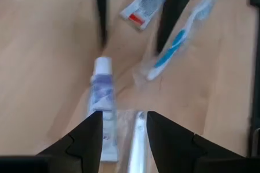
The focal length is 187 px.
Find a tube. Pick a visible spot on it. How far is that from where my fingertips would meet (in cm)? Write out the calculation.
Where the fingertips would meet: at (126, 121), depth ≈ 11.0 cm
Tube: at (102, 95), depth ≈ 17.6 cm
Forward = object depth - fingertip depth = 17.6 - 11.0 = 6.6 cm
Right of the fingertips ≈ -1.6 cm
Down from the fingertips ≈ -1.2 cm
Distance = sqrt(forward^2 + right^2 + down^2) = sqrt(6.6^2 + (-1.6)^2 + (-1.2)^2) = 6.9 cm
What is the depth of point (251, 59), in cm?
26.0
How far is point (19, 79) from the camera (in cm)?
18.5
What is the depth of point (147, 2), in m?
0.241
